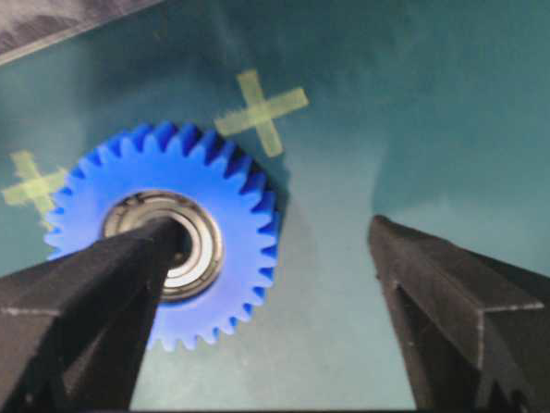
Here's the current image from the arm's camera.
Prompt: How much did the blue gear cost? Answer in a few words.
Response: Can't tell from the photo.

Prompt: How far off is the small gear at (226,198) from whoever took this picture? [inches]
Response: That's 6.3 inches.

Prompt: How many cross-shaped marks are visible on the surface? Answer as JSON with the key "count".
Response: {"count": 2}

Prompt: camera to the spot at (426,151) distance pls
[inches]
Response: Maybe 6.7 inches.

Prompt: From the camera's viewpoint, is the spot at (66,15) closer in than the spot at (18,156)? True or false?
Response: true

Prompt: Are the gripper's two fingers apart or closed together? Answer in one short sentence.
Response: The gripper's fingers are apart.

